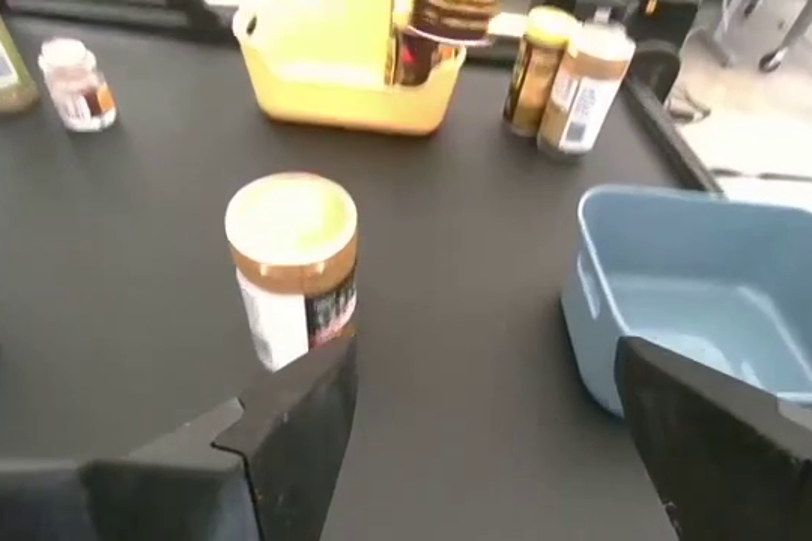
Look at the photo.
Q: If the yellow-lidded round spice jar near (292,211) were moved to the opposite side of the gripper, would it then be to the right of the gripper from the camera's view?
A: yes
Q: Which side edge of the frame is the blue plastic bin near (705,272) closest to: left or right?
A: right
